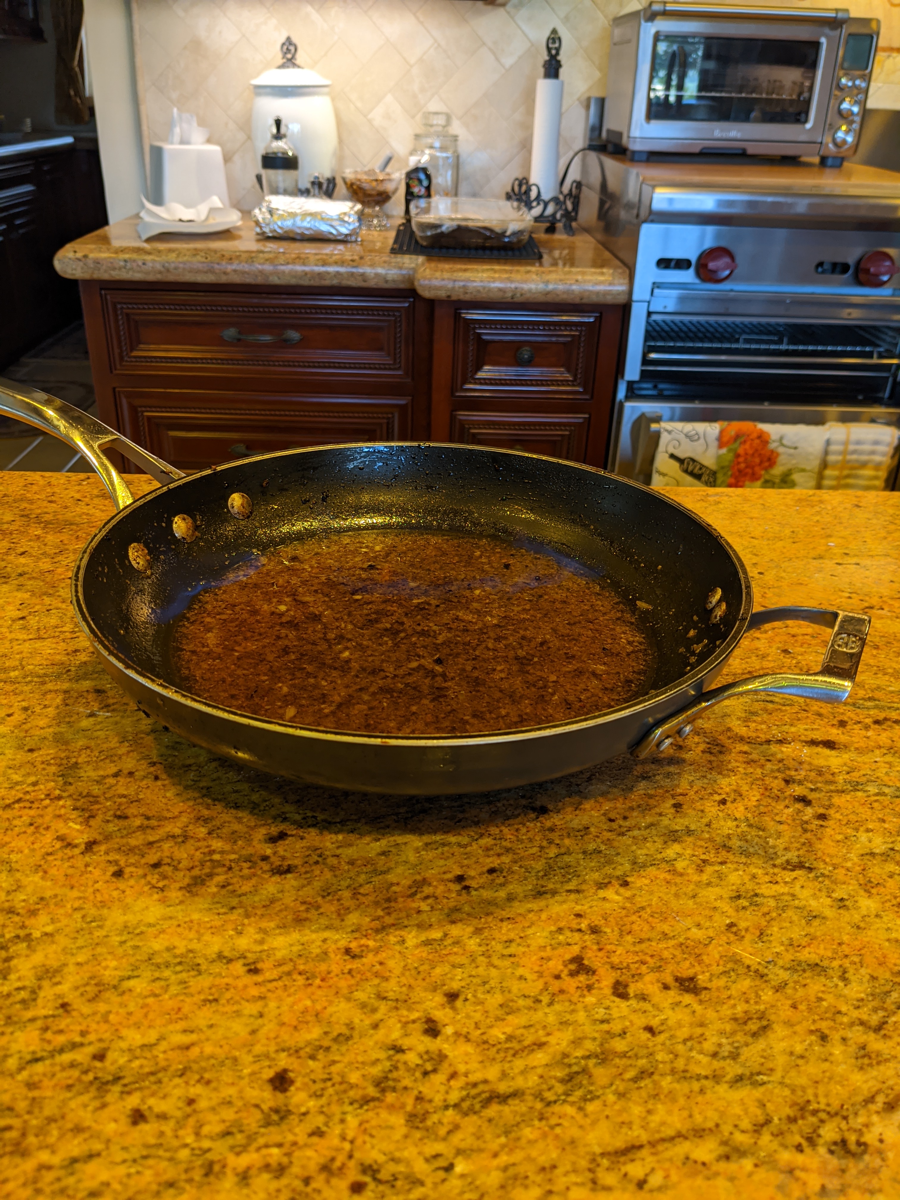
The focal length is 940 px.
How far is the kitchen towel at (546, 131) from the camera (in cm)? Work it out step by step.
Opposite edges: (548, 78), (543, 197)
Actual span ≈ 26.6 cm
Apparent span = √((548 − 543)² + (197 − 78)²) = 119 px
Distance = focal length × actual span ÷ apparent span = 940 × 26.6 ÷ 119 = 210.1 cm
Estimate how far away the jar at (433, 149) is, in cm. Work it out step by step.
Opposite edges: (434, 111), (433, 195)
Actual span ≈ 19.1 cm
Apparent span = √((434 − 433)² + (195 − 111)²) = 84 px
Distance = focal length × actual span ÷ apparent span = 940 × 19.1 ÷ 84 = 213.7 cm
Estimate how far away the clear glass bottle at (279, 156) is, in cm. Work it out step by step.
Opposite edges: (279, 117), (279, 194)
Actual span ≈ 16.5 cm
Apparent span = 194 − 117 = 77 px
Distance = focal length × actual span ÷ apparent span = 940 × 16.5 ÷ 77 = 201.4 cm
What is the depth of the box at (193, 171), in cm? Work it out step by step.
Opposite edges: (150, 176), (226, 176)
Actual span ≈ 16.9 cm
Apparent span = 226 − 150 = 76 px
Distance = focal length × actual span ÷ apparent span = 940 × 16.9 ÷ 76 = 209.0 cm
